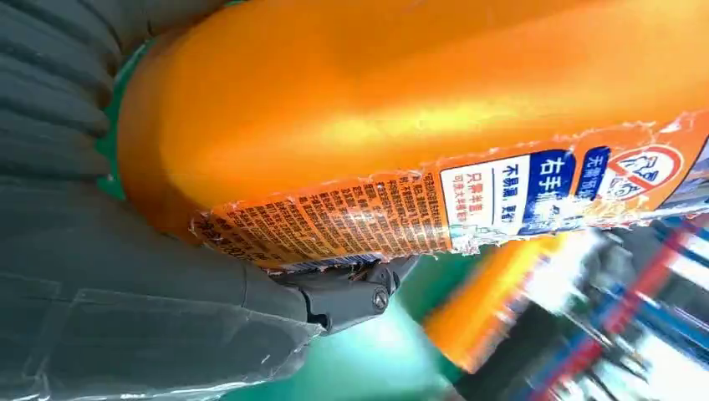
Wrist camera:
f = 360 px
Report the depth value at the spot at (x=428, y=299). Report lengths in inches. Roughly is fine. From where the picture was taken, the spot at (x=428, y=299) is about 18 inches away.
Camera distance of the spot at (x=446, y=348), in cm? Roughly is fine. Relative to the camera, the spot at (x=446, y=348) sits at a depth of 46 centimetres.
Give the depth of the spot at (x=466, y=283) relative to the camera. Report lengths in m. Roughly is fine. The estimated depth of the spot at (x=466, y=283) from the camera is 0.48 metres.
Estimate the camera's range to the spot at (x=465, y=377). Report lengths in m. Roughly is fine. The estimated depth of the spot at (x=465, y=377) from the camera is 0.75 metres.
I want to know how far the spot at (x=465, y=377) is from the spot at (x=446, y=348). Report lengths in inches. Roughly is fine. Measured in 3D, the distance from the spot at (x=465, y=377) to the spot at (x=446, y=348) is 14 inches.
